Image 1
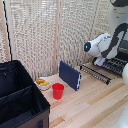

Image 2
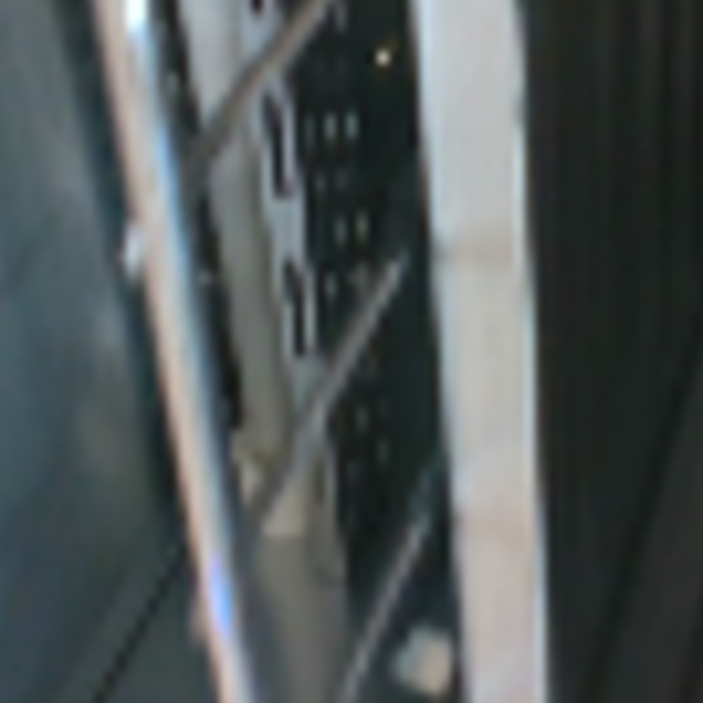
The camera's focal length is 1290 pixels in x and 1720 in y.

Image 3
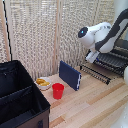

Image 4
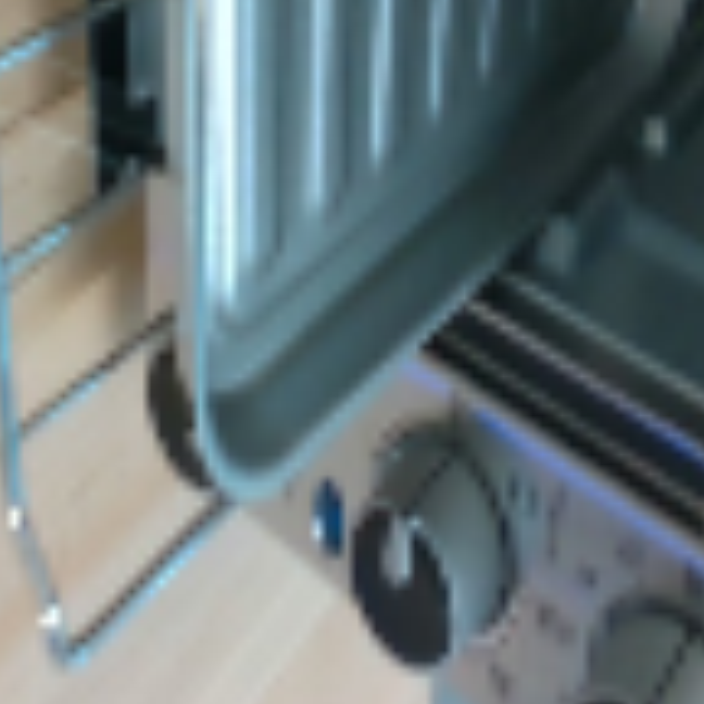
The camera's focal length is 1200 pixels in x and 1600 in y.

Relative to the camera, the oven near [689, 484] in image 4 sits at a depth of 259 mm.
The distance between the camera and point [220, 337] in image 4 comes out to 223 mm.
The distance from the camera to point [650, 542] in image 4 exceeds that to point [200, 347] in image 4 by 56 mm.
